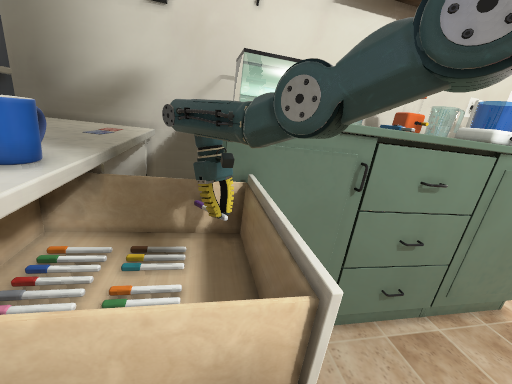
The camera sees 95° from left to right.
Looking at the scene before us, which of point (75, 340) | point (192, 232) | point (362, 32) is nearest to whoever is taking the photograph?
point (75, 340)

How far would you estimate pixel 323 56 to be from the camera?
1148 mm

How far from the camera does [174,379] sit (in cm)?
25.8

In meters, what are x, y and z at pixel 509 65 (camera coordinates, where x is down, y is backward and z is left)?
(-0.096, -0.176, -0.192)

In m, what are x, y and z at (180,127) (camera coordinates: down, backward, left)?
(-0.126, -0.456, 0.148)

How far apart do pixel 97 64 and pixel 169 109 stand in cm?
80.4

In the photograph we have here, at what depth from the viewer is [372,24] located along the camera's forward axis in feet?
3.764

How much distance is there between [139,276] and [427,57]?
0.573m

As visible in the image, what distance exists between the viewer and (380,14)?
3.739ft

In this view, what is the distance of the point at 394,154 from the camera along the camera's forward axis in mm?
811

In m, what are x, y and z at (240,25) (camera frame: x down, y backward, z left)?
(-0.737, -1.031, 0.069)

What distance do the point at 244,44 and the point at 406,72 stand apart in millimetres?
1030

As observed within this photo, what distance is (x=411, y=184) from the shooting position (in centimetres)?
87.0

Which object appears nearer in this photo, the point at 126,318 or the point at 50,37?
the point at 126,318

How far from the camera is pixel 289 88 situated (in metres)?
0.279

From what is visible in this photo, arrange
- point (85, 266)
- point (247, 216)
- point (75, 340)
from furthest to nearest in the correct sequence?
point (247, 216) > point (85, 266) > point (75, 340)

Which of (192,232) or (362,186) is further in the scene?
(362,186)

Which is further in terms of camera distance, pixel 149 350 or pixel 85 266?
pixel 85 266

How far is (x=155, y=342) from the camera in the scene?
0.773ft

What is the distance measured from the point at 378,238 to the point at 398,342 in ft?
1.686

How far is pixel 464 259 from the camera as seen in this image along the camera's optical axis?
107.3 cm

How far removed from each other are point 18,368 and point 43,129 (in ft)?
1.235

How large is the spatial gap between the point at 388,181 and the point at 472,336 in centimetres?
95.9
